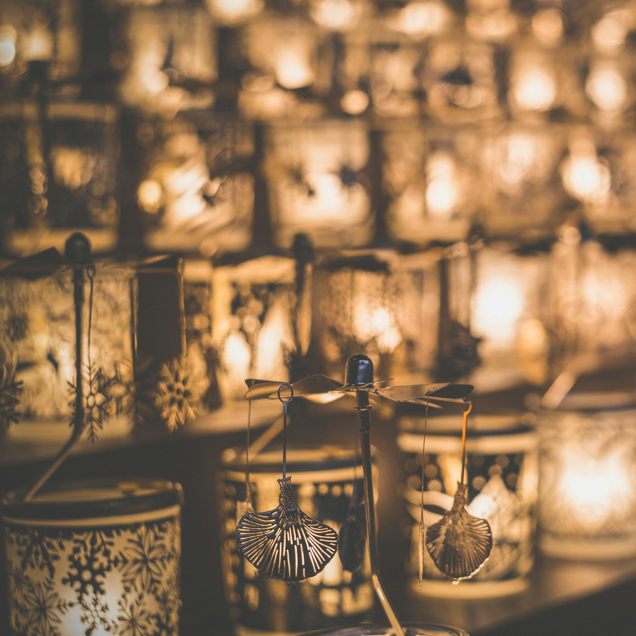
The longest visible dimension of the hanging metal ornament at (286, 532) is 6.6 centimetres.
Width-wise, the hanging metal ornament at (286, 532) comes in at 3.1 centimetres.
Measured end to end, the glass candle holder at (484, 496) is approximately 8.1 centimetres.
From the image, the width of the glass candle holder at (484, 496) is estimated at 5.7 centimetres.
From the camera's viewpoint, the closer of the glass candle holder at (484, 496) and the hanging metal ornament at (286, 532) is the hanging metal ornament.
